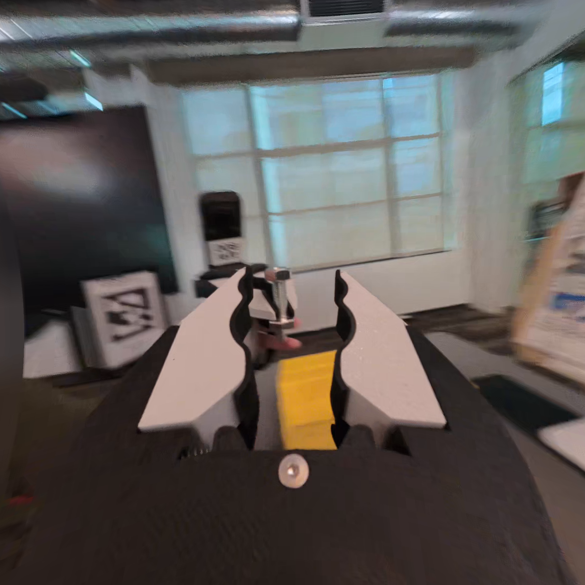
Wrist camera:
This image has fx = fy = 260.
**Depth check: which is nearer the camera, the bolt at [280, 296] or point [86, 84]?**
Looks like the bolt at [280, 296].

**How much distance separates the camera from the nut at [283, 322] (feet)?**
I'd say 0.6 ft.

**Find the depth of point [407, 83]. Measure in feet.**
Around 9.5 ft.

